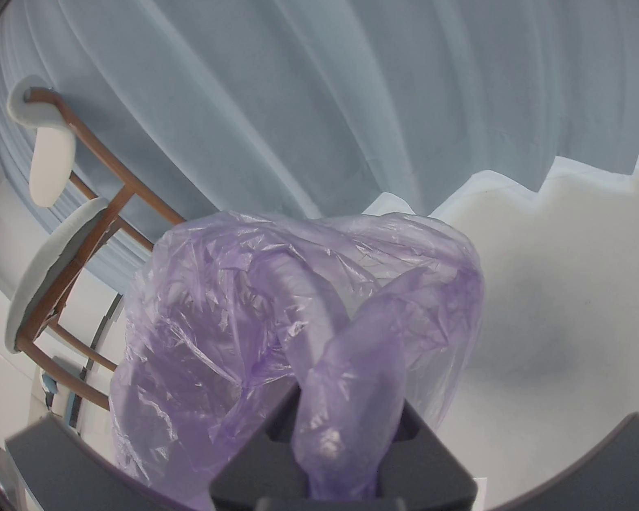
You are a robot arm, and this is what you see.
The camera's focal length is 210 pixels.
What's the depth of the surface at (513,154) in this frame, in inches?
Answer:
About 9.6 inches.
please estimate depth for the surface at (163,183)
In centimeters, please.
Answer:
About 41.5 centimeters.
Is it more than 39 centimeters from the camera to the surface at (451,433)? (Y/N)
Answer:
N.
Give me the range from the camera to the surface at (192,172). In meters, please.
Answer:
About 0.379 meters.
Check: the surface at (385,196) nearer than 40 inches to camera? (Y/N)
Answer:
Y.
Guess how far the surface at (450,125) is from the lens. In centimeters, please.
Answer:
About 25.6 centimeters.
